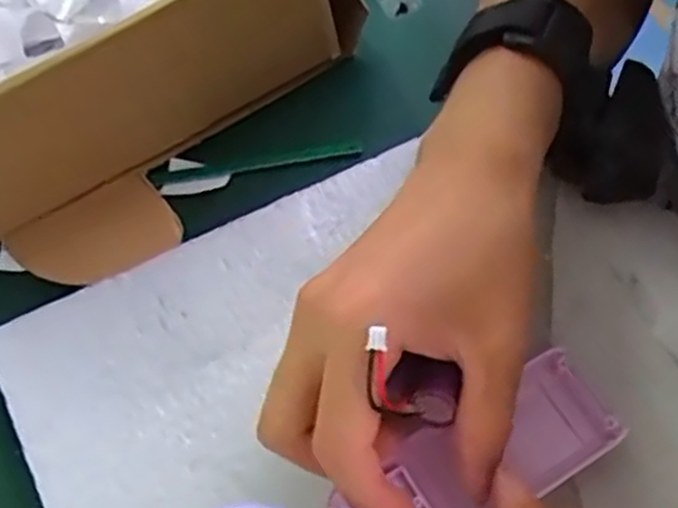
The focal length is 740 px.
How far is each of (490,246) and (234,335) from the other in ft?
0.41

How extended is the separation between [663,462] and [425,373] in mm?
101

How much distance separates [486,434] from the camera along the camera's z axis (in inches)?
9.20

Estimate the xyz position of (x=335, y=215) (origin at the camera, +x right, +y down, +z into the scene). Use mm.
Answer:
(0, -16, 333)

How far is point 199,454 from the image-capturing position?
290 mm

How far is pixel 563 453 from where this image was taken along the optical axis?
255mm

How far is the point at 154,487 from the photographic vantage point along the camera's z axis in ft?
0.94

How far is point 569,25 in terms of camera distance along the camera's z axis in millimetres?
300

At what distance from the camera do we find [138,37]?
0.32m

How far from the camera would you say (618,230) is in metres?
0.30

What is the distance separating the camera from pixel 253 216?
33.7 cm

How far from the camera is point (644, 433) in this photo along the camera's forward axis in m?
0.27

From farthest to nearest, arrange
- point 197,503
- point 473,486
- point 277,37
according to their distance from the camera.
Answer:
point 277,37 > point 197,503 > point 473,486

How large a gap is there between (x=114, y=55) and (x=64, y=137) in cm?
4.1

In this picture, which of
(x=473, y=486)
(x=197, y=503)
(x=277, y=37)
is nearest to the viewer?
(x=473, y=486)

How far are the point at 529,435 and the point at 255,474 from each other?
0.347ft

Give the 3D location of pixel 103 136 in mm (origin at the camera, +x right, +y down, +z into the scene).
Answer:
(-97, -48, 343)

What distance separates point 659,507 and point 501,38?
186 mm

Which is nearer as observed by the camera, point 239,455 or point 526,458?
point 526,458

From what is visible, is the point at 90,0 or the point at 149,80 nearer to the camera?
the point at 149,80

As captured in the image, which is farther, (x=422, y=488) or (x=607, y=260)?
(x=607, y=260)

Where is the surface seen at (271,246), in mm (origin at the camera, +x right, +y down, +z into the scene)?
(-27, -2, 329)
